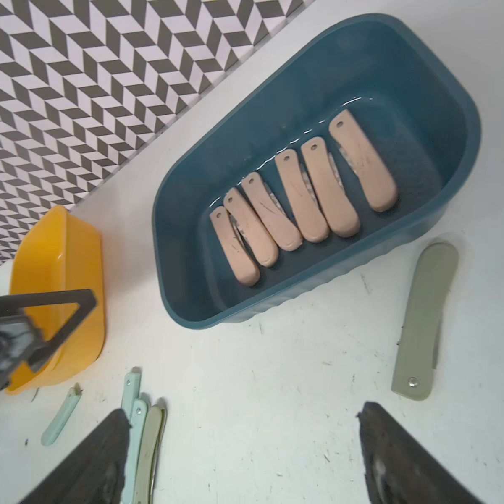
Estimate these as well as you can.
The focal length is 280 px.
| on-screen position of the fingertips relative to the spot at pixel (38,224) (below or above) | below |
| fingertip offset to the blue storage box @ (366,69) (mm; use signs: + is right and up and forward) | [121, 114, 216] |
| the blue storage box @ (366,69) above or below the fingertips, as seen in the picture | above |
